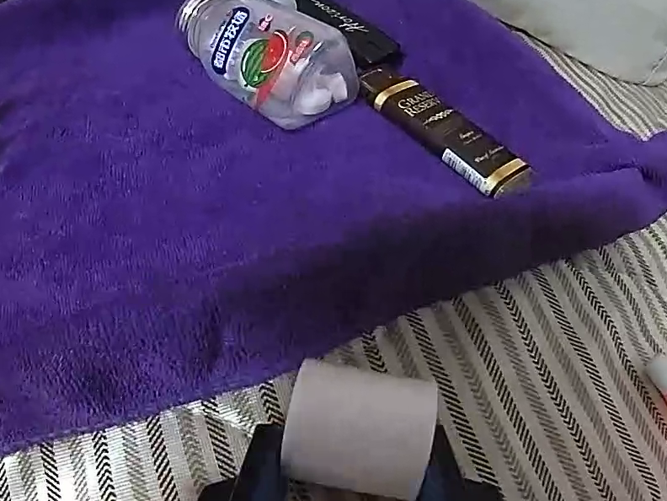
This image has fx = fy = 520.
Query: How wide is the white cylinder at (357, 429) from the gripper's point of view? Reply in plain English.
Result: The white cylinder at (357, 429) has a width of 0.031 meters.
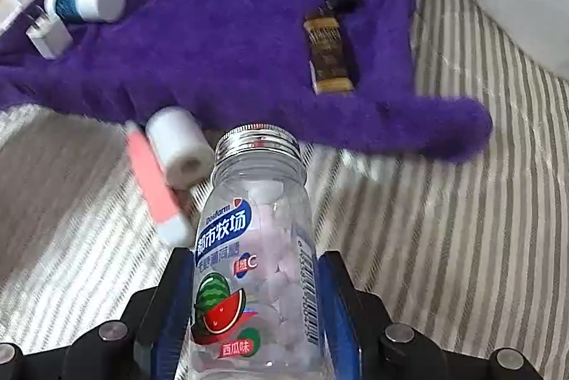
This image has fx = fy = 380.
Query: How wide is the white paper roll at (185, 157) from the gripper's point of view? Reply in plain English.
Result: The white paper roll at (185, 157) has a width of 0.026 meters.
